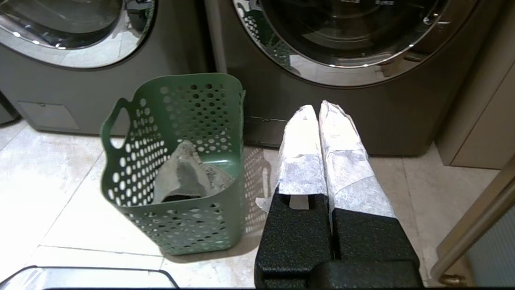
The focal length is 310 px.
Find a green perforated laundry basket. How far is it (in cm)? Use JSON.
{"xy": [185, 106], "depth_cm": 86.9}
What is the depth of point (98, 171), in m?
0.954
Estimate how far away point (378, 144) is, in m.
0.960
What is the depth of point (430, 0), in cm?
66.5
